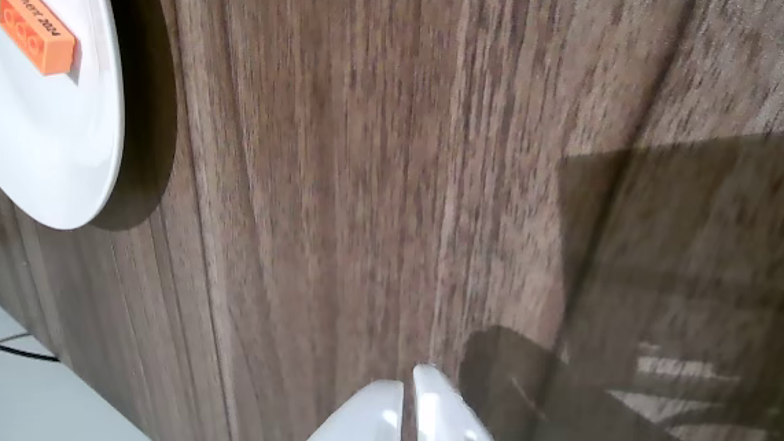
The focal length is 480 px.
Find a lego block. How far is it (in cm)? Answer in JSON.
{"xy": [29, 22], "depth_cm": 19.0}
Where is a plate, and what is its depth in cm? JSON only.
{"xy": [44, 135], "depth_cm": 24.5}
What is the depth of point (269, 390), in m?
0.218
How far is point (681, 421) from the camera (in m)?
0.112
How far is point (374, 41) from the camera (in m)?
0.125
